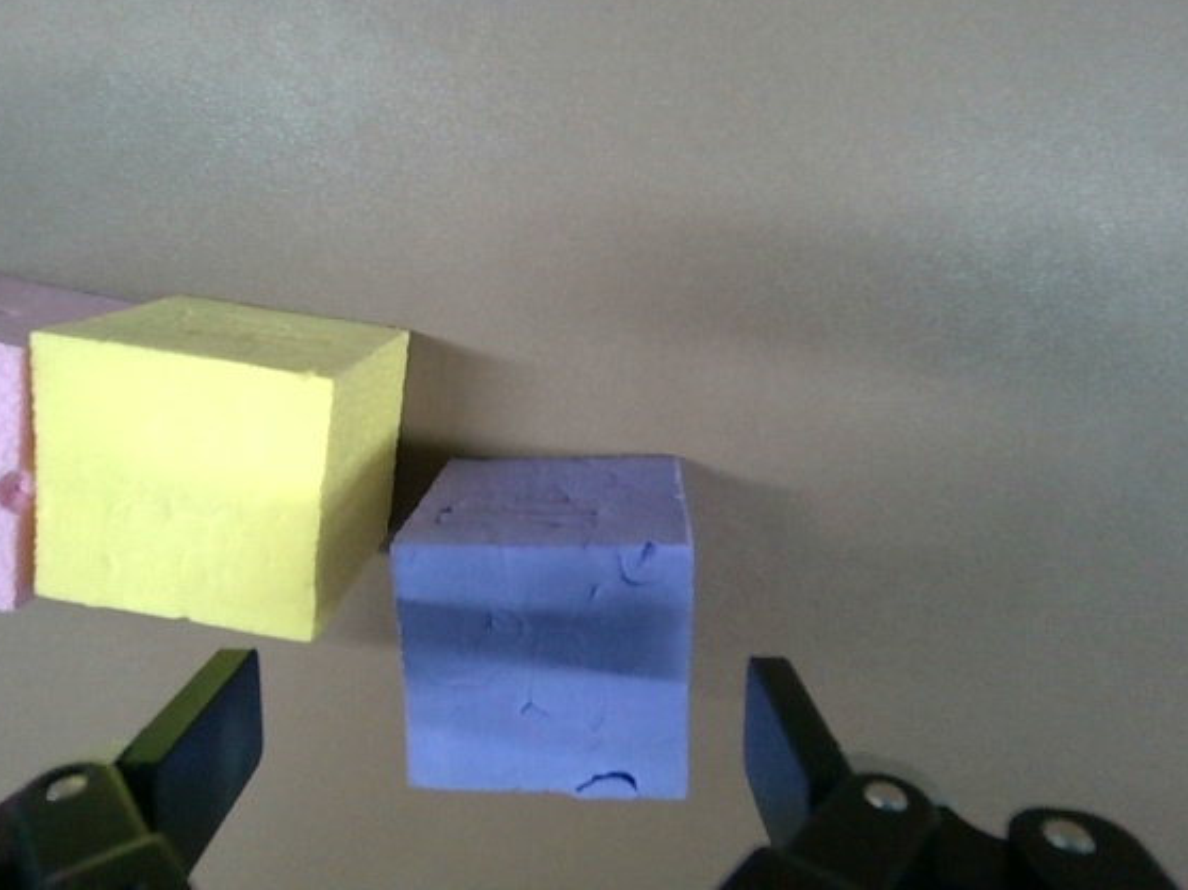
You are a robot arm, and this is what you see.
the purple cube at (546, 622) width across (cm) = 6.1
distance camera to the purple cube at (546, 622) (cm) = 17.2
